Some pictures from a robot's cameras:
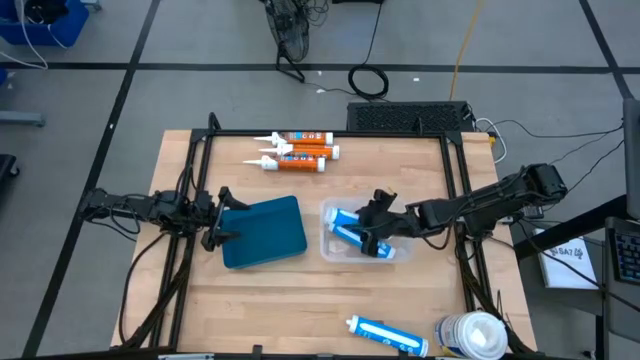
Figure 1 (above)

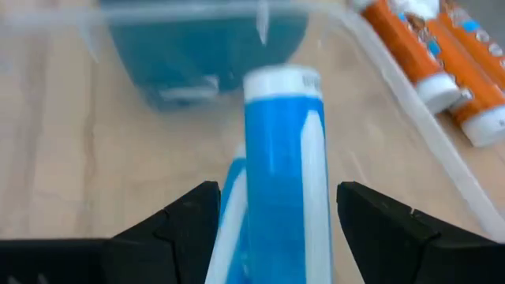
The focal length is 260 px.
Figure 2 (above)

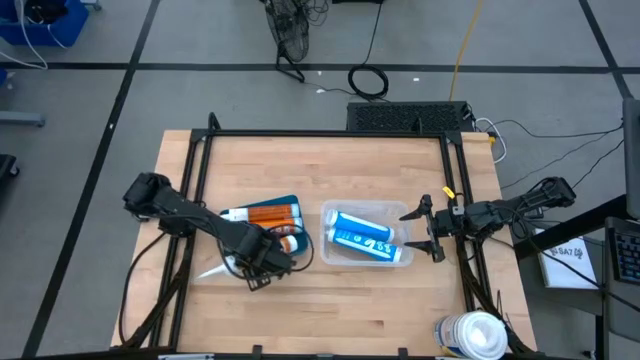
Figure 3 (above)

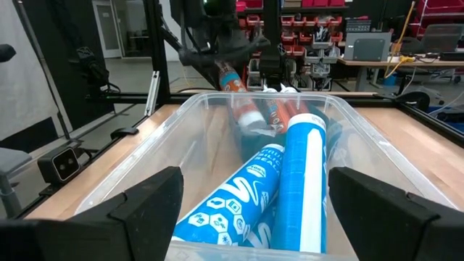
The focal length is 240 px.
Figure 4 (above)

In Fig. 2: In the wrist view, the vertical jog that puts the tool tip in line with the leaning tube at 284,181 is 0.3 cm up.
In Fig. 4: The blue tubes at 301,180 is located 11.5 cm from the end effector's fingertips.
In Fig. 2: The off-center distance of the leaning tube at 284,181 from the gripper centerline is 0.3 cm right.
